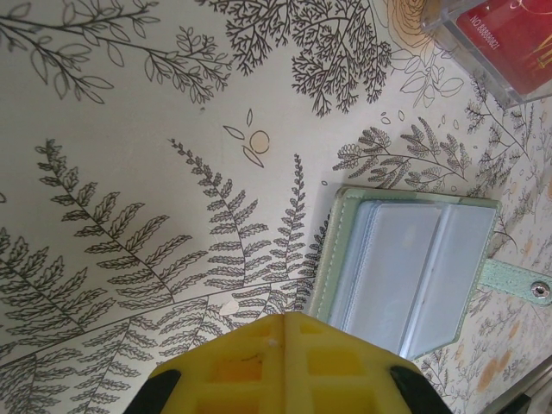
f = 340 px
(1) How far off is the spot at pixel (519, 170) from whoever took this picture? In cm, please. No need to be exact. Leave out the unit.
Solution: 24
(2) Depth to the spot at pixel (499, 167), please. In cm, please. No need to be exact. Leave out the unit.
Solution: 22
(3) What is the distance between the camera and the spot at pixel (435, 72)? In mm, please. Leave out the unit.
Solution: 150
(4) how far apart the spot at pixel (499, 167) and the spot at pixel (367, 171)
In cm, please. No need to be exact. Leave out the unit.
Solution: 13
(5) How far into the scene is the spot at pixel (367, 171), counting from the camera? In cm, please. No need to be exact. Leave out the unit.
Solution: 14
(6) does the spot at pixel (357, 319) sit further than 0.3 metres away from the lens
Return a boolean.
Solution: false
